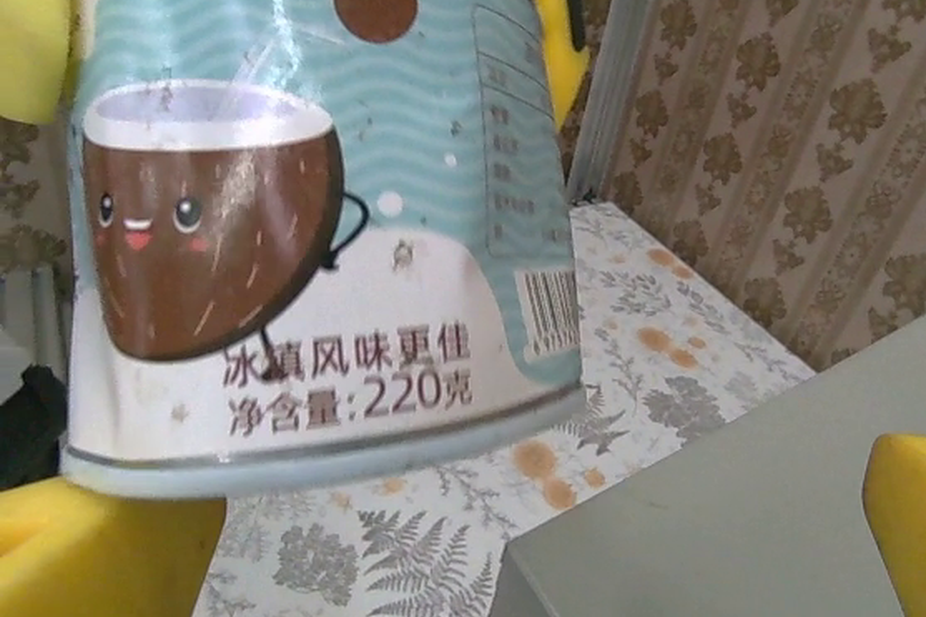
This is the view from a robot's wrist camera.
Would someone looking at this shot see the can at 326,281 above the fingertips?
Yes

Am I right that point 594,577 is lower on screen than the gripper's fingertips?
Yes

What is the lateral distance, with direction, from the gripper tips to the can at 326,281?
Left: 24 millimetres

